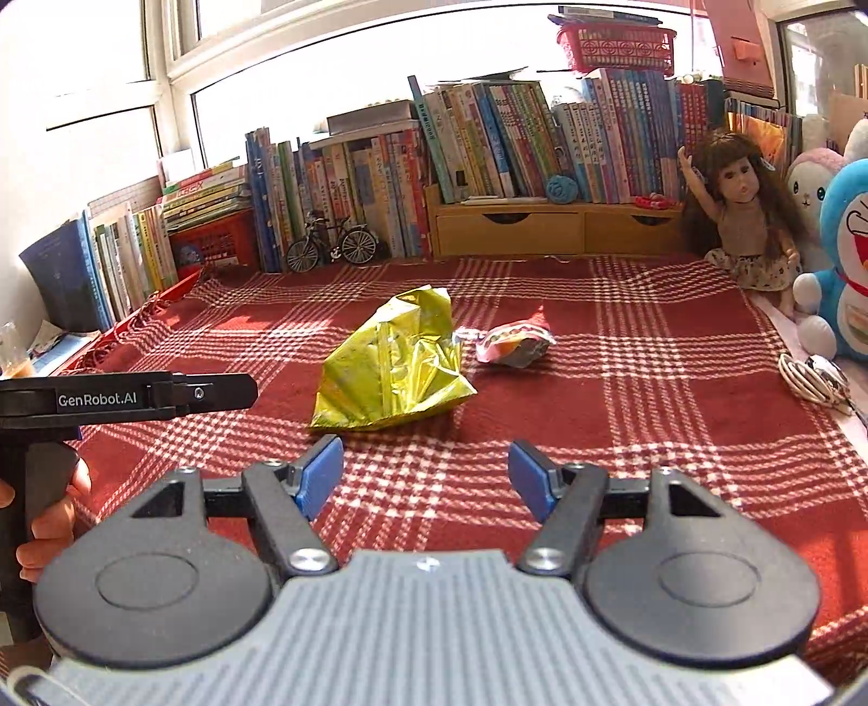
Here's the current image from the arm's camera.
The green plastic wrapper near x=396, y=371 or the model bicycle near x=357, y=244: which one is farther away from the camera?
model bicycle
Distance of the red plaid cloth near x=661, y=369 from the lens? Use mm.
342
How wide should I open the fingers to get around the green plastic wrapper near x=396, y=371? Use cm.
12.7
